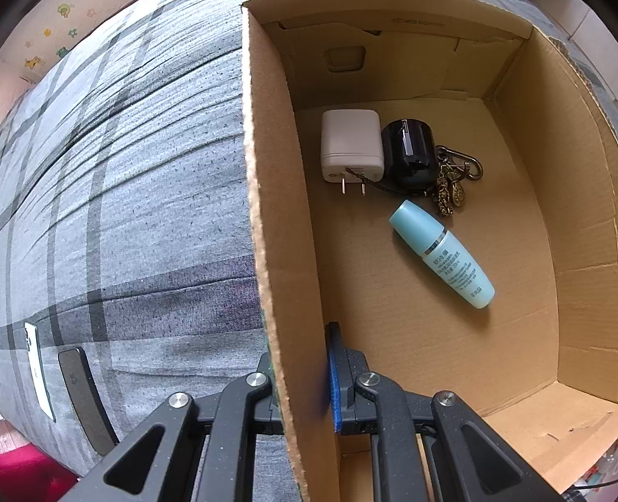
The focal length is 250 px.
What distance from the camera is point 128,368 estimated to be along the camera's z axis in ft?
0.578

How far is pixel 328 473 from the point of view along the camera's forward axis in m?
0.070

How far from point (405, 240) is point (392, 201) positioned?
3.5 cm

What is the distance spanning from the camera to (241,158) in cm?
19.4

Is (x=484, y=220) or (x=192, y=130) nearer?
(x=484, y=220)

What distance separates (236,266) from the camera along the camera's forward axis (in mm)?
179

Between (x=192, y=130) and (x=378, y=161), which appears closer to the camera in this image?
(x=378, y=161)

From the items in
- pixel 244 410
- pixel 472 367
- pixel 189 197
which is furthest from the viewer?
pixel 189 197

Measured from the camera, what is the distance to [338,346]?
0.097 metres

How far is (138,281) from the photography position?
0.189m

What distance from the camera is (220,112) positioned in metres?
0.206

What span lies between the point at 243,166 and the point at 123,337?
0.632 feet

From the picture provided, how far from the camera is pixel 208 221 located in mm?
188

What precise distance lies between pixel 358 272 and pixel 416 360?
0.075 meters

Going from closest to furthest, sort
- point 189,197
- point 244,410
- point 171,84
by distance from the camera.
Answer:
point 244,410 → point 189,197 → point 171,84

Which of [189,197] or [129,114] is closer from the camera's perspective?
[189,197]

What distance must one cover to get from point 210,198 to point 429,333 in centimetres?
19.5

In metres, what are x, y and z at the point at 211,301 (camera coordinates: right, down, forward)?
(-0.073, 0.037, 0.177)

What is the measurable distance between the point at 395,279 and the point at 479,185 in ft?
0.348

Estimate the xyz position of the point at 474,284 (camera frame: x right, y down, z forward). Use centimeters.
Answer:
(10.4, 2.0, 13.4)

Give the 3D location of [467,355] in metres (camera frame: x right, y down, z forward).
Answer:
(0.116, 0.075, 0.147)

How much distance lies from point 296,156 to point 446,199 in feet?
0.379

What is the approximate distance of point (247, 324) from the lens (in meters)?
0.171
